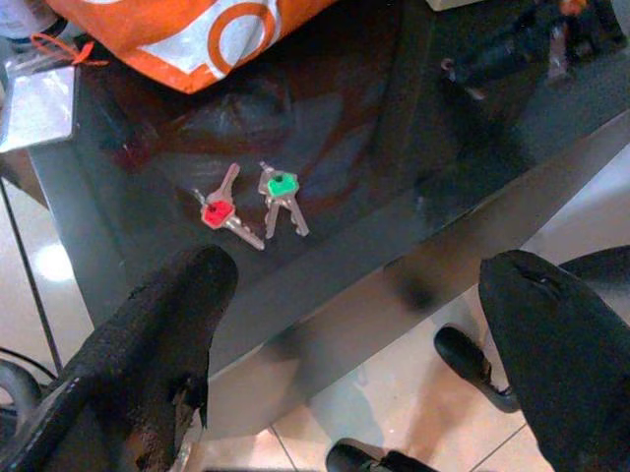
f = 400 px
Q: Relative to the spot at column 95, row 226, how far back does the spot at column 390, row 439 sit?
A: around 42.9 centimetres
